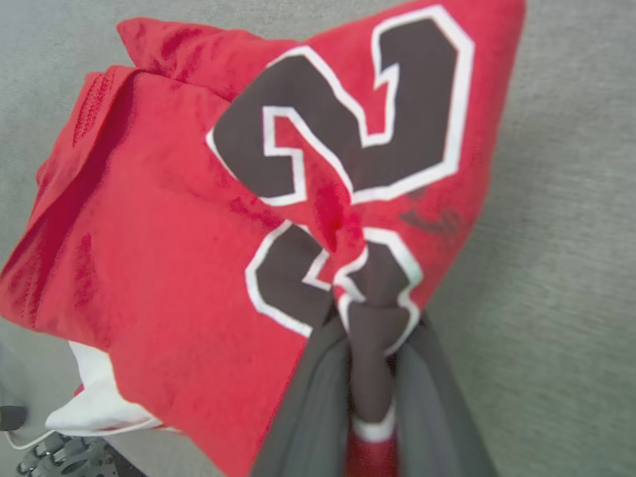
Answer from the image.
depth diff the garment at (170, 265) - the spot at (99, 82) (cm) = -5
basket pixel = Basket not found
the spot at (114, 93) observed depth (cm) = 18
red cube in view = NO
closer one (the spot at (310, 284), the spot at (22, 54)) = spot at (310, 284)
